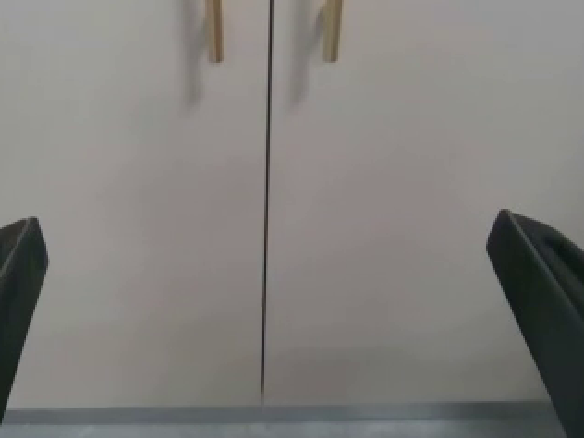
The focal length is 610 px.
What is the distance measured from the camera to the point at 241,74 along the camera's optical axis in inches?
18.24

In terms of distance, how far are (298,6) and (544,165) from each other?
0.254m

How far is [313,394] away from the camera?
728 millimetres

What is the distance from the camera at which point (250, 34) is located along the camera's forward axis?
0.445 m

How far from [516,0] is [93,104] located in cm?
31.7

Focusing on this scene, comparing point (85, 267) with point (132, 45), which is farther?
point (85, 267)

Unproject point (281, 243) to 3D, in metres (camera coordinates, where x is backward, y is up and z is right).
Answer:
(-0.572, -0.023, -0.011)

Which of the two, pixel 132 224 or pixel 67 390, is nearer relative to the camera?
pixel 132 224

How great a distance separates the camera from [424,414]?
857mm

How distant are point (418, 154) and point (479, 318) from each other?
23.1 centimetres

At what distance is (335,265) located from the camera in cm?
59.4

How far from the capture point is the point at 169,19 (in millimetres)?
432

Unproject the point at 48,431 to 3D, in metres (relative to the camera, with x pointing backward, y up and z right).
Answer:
(-0.792, -0.296, -0.338)

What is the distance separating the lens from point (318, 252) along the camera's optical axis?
58.2cm

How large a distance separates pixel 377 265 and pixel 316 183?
0.387 ft

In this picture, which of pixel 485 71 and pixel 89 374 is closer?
pixel 485 71

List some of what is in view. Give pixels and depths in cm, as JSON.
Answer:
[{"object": "cabinet doors", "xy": [413, 200], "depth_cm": 55.2}]

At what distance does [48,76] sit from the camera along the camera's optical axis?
44.9 centimetres
